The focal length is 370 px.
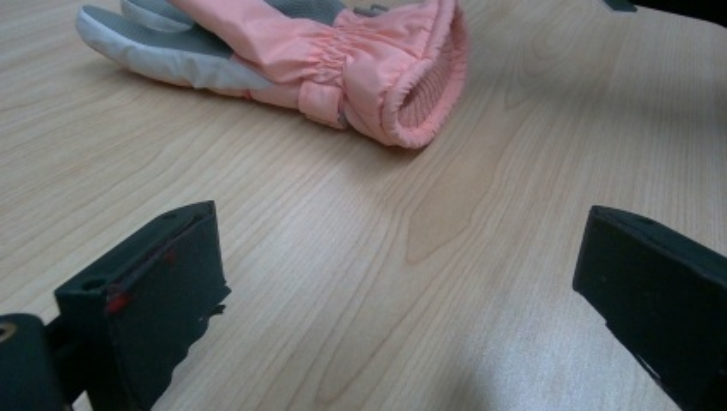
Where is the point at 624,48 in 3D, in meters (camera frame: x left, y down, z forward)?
(-0.199, -0.120, 0.282)

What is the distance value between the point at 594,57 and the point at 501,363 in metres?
0.253

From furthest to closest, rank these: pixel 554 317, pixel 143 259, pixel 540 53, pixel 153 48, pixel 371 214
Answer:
pixel 540 53 > pixel 153 48 > pixel 371 214 > pixel 554 317 > pixel 143 259

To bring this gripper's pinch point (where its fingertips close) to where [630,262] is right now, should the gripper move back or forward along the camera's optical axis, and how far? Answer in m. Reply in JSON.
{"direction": "back", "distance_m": 0.040}

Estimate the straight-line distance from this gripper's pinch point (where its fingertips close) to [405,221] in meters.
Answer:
0.044

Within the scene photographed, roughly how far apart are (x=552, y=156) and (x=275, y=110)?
15.0cm

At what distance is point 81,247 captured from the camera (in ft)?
0.462

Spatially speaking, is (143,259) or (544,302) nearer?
(143,259)

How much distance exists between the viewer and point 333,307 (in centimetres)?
13.0

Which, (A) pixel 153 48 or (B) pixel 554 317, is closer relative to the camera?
(B) pixel 554 317

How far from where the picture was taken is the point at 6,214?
0.150 metres

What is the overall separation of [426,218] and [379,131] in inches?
1.80

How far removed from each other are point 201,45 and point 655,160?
249 millimetres

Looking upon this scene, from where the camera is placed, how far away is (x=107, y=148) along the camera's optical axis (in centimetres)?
17.9

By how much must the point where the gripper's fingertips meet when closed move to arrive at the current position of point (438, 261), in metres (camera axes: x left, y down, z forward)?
(-0.019, 0.014, 0.031)

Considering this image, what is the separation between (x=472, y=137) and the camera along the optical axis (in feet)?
0.651

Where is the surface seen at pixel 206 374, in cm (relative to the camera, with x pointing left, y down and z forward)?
(4.8, 5.1, 11.3)

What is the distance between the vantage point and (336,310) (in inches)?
5.08

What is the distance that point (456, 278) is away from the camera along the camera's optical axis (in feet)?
0.459

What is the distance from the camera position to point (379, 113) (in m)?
0.164

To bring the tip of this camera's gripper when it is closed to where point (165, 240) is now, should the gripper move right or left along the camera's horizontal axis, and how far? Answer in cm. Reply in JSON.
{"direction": "left", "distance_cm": 4.7}

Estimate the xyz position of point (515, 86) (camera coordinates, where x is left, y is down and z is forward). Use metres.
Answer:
(-0.097, -0.076, 0.237)

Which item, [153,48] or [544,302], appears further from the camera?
[153,48]

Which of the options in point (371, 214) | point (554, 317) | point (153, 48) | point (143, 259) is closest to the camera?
point (143, 259)

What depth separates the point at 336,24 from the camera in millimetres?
193

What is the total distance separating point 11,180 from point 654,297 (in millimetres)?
230

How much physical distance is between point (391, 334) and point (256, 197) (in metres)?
0.082
